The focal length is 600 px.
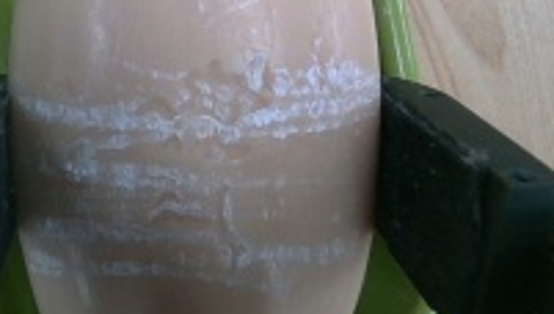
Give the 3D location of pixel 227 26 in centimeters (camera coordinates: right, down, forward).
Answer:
(-0.6, -1.5, 7.0)

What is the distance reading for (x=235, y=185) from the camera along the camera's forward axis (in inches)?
2.93

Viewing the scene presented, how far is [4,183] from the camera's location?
0.250 feet

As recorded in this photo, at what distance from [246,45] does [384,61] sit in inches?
2.14

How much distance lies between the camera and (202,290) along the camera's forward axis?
0.08 m

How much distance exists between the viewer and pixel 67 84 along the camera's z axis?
0.07m

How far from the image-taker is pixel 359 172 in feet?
0.28

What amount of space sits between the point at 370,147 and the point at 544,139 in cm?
10.0

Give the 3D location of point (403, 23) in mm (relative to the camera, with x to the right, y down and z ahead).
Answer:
(23, -25, 117)

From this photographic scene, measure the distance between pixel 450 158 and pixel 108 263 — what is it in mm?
44

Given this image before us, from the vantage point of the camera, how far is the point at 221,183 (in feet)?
0.24

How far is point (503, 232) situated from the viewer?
0.244 feet

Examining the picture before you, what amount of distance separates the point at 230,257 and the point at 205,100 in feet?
0.07

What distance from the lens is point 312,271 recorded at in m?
0.08

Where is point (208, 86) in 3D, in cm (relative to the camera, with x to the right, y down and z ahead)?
(-0.8, -0.8, 7.0)

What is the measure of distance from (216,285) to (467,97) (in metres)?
0.10

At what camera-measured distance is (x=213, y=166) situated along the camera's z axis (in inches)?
2.88

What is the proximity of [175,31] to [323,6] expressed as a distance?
0.063 feet
